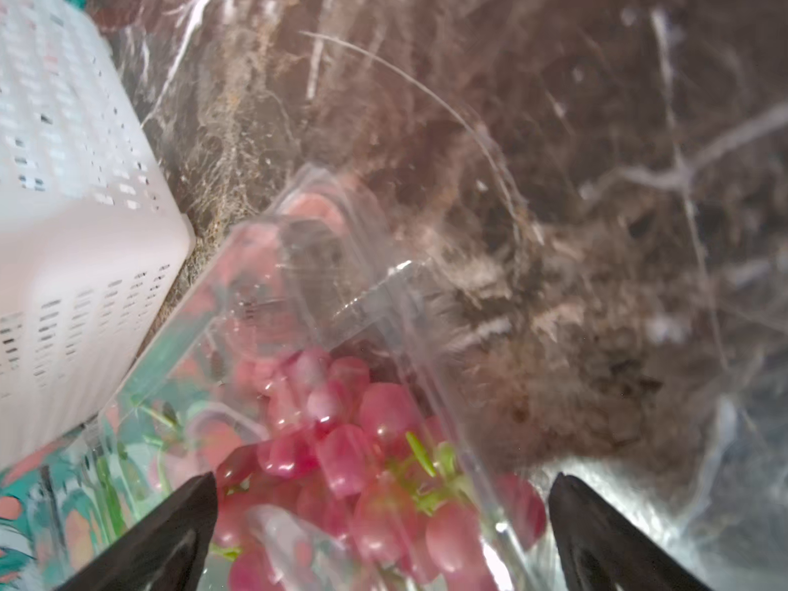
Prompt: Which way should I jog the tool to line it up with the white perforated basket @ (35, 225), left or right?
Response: left

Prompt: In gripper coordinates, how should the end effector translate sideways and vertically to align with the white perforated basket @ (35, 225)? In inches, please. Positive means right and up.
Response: -5, 2

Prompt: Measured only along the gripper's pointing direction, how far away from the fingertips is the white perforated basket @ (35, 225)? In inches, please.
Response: 3

